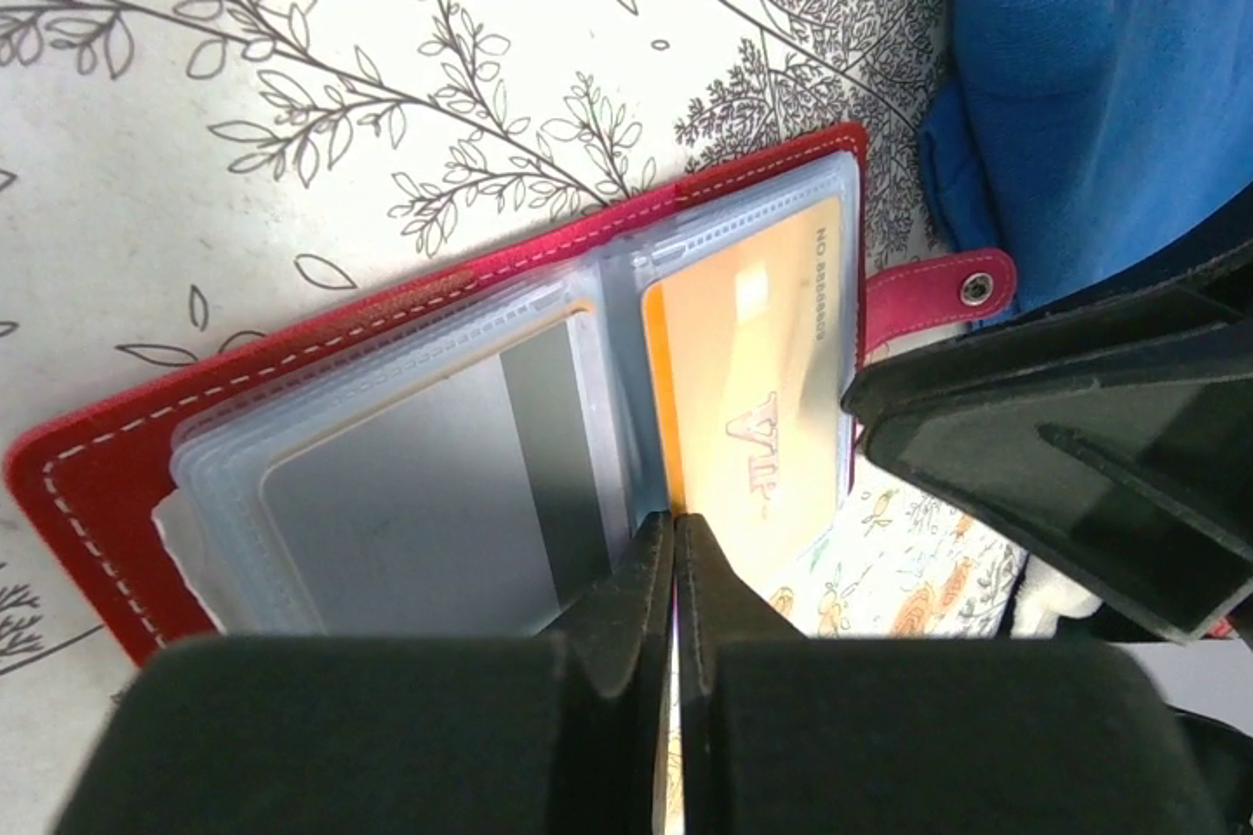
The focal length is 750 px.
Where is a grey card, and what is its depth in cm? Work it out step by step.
Location: (432, 508)
Endpoints: (307, 591), (589, 456)
Size in pixels = sqrt((589 - 307)^2 + (591 - 456)^2) = 313 px
True size: about 4.6 cm
Distance from the camera = focal length * true size / size in pixels = 750 * 4.6 / 313 = 11.0 cm
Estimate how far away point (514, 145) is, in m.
0.110
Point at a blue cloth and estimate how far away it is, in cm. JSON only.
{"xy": [1123, 105], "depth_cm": 19.9}
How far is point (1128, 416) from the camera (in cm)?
14.6
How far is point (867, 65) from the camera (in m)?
0.166
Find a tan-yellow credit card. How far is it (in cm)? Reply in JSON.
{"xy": [743, 331], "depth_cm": 14.2}
